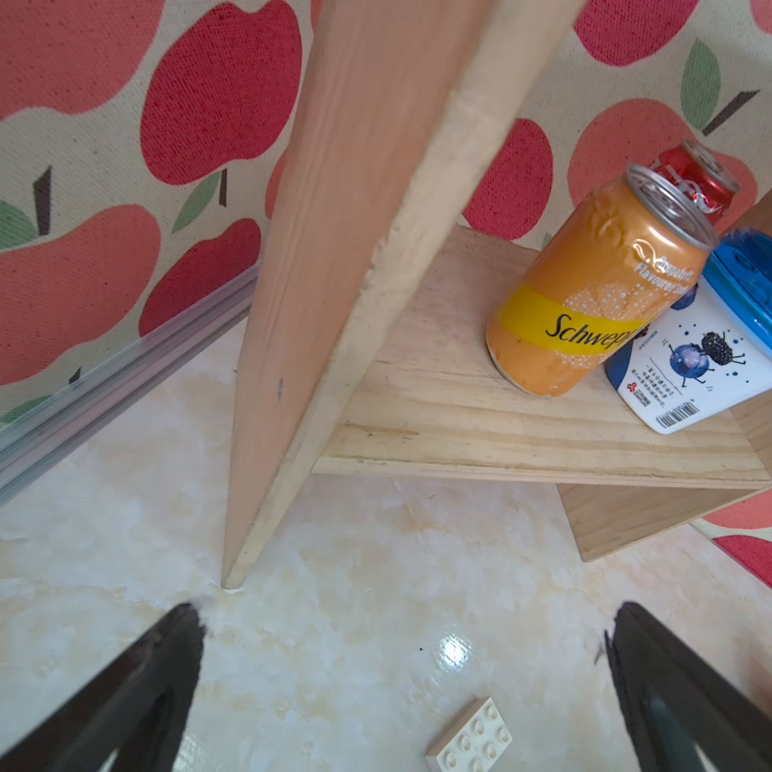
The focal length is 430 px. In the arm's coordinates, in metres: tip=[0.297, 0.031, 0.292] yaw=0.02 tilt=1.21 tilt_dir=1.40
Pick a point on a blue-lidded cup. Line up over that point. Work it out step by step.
Blue-lidded cup: pixel (763, 325)
Where the gripper would land: (227, 716)
Offset right in the picture ≈ 0.198 m
Offset up in the picture ≈ 0.148 m
Picture right, in the arm's axes = (cos(yaw), sin(yaw)) = (cos(0.02), sin(0.02)) = (1.000, 0.020)
Picture up, in the arm's axes = (-sin(yaw), cos(yaw)) = (-0.020, 1.000)
Move = offset right · picture right + offset up · picture up = 0.198 · (1.000, 0.020) + 0.148 · (-0.020, 1.000) = (0.195, 0.152) m
Target = tip + move = (0.297, 0.031) + (0.195, 0.152) = (0.492, 0.183) m
Length of the move = √(0.195² + 0.152²) = 0.247 m
Lined up already (within 0.02 m)? 0.247 ≥ 0.02, so no
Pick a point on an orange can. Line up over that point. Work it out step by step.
Orange can: pixel (621, 261)
Where the gripper would land: (227, 716)
Offset right in the picture ≈ 0.093 m
Offset up in the picture ≈ 0.141 m
Picture right, in the arm's axes = (cos(yaw), sin(yaw)) = (cos(0.02), sin(0.02)) = (1.000, 0.020)
Picture up, in the arm's axes = (-sin(yaw), cos(yaw)) = (-0.020, 1.000)
Move = offset right · picture right + offset up · picture up = 0.093 · (1.000, 0.020) + 0.141 · (-0.020, 1.000) = (0.090, 0.143) m
Target = tip + move = (0.297, 0.031) + (0.090, 0.143) = (0.387, 0.174) m
Length of the move = √(0.090² + 0.143²) = 0.169 m
Lined up already (within 0.02 m)? 0.169 ≥ 0.02, so no
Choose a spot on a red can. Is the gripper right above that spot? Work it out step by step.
Red can: pixel (695, 175)
Where the gripper would land: (227, 716)
Offset right in the picture ≈ 0.203 m
Offset up in the picture ≈ 0.278 m
Picture right, in the arm's axes = (cos(yaw), sin(yaw)) = (cos(0.02), sin(0.02)) = (1.000, 0.020)
Picture up, in the arm's axes = (-sin(yaw), cos(yaw)) = (-0.020, 1.000)
Move = offset right · picture right + offset up · picture up = 0.203 · (1.000, 0.020) + 0.278 · (-0.020, 1.000) = (0.197, 0.282) m
Target = tip + move = (0.297, 0.031) + (0.197, 0.282) = (0.494, 0.313) m
Length of the move = √(0.197² + 0.282²) = 0.344 m
Lined up (within 0.02 m)? 0.344 ≥ 0.02, so no
